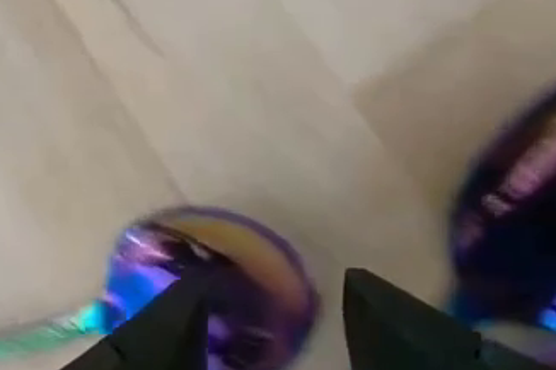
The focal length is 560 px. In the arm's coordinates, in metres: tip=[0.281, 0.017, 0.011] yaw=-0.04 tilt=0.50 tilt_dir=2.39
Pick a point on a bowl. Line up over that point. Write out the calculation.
Bowl: pixel (222, 290)
Where the gripper would land: (311, 270)
Offset right in the image ≈ -0.014 m
Offset up in the image ≈ -0.003 m
Image right, in the arm's axes = (cos(yaw), sin(yaw)) = (cos(-0.04), sin(-0.04)) = (0.999, -0.040)
Image up, in the arm's axes = (-sin(yaw), cos(yaw)) = (0.040, 0.999)
Move = offset right × image right + offset up × image up = -0.014 × (0.999, -0.040) + (-0.003) × (0.040, 0.999) = (-0.014, -0.002) m
Goal = tip + move = (0.281, 0.017) + (-0.014, -0.002) = (0.267, 0.015) m
Length of the move = √((-0.014)² + (-0.002)²) = 0.014 m
Lined up already (within 0.02 m)? 0.014 < 0.02, so yes
